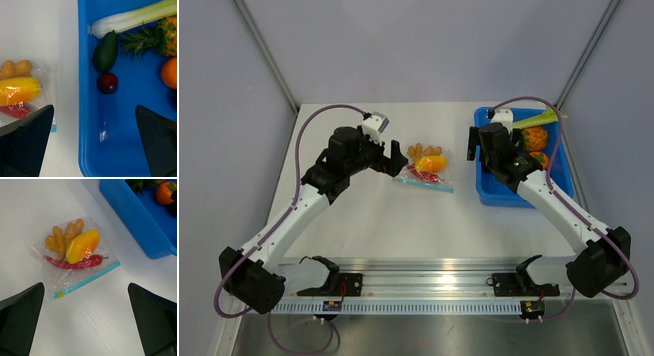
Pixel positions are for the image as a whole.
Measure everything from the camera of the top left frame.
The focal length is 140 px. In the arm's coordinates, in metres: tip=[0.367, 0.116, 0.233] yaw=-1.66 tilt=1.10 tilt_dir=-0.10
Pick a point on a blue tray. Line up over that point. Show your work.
Blue tray: pixel (83, 147)
Going straight down, the gripper lands at: (94, 117)
Error right in the picture ≈ -0.018 m
Error up in the picture ≈ -0.052 m
Picture right, in the arm's axes = (cos(yaw), sin(yaw)) = (cos(-1.66), sin(-1.66)) = (-0.089, -0.996)
Picture up, in the arm's axes = (-sin(yaw), cos(yaw)) = (0.996, -0.089)
Move = error right × picture right + error up × picture up = -0.018 × (-0.089, -0.996) + (-0.052) × (0.996, -0.089) = (-0.050, 0.023) m
Goal = tip + move = (0.367, 0.116) + (-0.050, 0.023) = (0.317, 0.139) m
Distance to move = √((-0.050)² + 0.023²) = 0.055 m
Already lined up (within 0.02 m)? 0.055 ≥ 0.02, so no
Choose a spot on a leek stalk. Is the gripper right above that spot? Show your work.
Leek stalk: pixel (149, 14)
Going straight down, the gripper lands at: (94, 117)
Error right in the picture ≈ 0.127 m
Error up in the picture ≈ 0.223 m
Picture right, in the arm's axes = (cos(yaw), sin(yaw)) = (cos(-1.66), sin(-1.66)) = (-0.089, -0.996)
Picture up, in the arm's axes = (-sin(yaw), cos(yaw)) = (0.996, -0.089)
Move = error right × picture right + error up × picture up = 0.127 × (-0.089, -0.996) + 0.223 × (0.996, -0.089) = (0.211, -0.146) m
Goal = tip + move = (0.367, 0.116) + (0.211, -0.146) = (0.578, -0.030) m
Distance to move = √(0.211² + (-0.146)²) = 0.257 m
Lined up (within 0.02 m)? 0.257 ≥ 0.02, so no
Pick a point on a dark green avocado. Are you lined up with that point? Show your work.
Dark green avocado: pixel (106, 51)
Going straight down, the gripper lands at: (94, 117)
Error right in the picture ≈ 0.028 m
Error up in the picture ≈ 0.146 m
Picture right, in the arm's axes = (cos(yaw), sin(yaw)) = (cos(-1.66), sin(-1.66)) = (-0.089, -0.996)
Picture up, in the arm's axes = (-sin(yaw), cos(yaw)) = (0.996, -0.089)
Move = error right × picture right + error up × picture up = 0.028 × (-0.089, -0.996) + 0.146 × (0.996, -0.089) = (0.143, -0.041) m
Goal = tip + move = (0.367, 0.116) + (0.143, -0.041) = (0.510, 0.075) m
Distance to move = √(0.143² + (-0.041)²) = 0.149 m
Lined up (within 0.02 m)? 0.149 ≥ 0.02, so no
